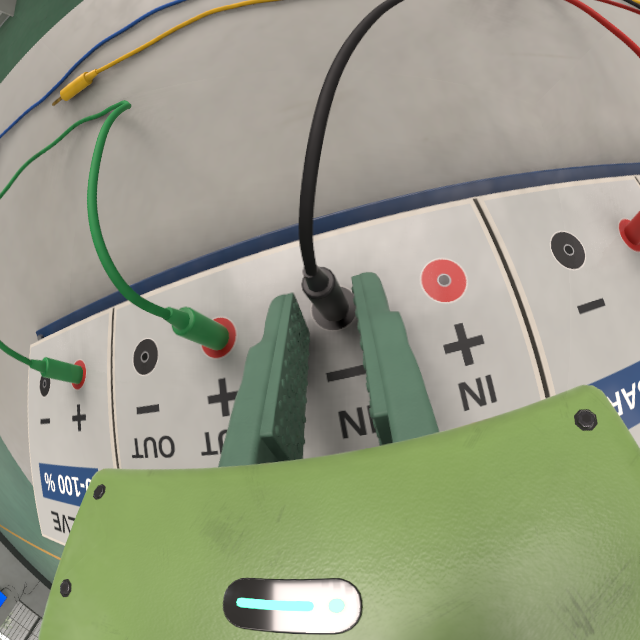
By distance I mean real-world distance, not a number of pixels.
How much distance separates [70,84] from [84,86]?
0.01m

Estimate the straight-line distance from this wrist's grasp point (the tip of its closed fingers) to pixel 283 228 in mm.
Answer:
63

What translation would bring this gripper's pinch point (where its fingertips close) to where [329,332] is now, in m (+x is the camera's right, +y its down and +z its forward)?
(0.000, 0.019, -0.005)

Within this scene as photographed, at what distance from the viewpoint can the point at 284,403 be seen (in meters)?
0.09

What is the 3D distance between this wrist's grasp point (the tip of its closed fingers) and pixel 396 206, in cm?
7.2

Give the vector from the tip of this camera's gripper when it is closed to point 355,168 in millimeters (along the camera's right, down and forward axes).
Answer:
(17, -77, 30)

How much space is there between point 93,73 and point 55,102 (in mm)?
50

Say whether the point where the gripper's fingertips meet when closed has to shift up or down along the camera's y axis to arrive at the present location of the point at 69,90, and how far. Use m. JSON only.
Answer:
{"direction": "up", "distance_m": 0.175}

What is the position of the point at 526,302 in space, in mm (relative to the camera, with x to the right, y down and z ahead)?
(92, -8, 122)

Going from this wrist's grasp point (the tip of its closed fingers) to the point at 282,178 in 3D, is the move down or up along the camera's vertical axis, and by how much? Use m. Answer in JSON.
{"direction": "up", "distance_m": 0.073}

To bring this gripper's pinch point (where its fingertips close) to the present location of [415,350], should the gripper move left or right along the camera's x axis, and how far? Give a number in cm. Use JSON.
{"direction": "right", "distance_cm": 3.6}

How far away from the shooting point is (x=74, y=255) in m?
0.21

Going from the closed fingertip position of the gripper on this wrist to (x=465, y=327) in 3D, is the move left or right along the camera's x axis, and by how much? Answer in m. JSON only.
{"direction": "right", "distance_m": 0.058}

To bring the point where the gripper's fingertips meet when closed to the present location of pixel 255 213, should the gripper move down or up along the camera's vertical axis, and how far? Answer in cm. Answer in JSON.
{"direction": "up", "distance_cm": 5.3}

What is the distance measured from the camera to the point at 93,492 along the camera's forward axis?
52mm

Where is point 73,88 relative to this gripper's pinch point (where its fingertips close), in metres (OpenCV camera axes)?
(-0.205, -0.175, 0.009)

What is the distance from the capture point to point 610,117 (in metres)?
0.13

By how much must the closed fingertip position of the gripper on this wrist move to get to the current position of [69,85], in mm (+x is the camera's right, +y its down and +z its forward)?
(-210, -178, 6)

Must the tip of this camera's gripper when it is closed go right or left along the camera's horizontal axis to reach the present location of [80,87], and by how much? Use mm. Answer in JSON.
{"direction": "left", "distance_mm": 199}
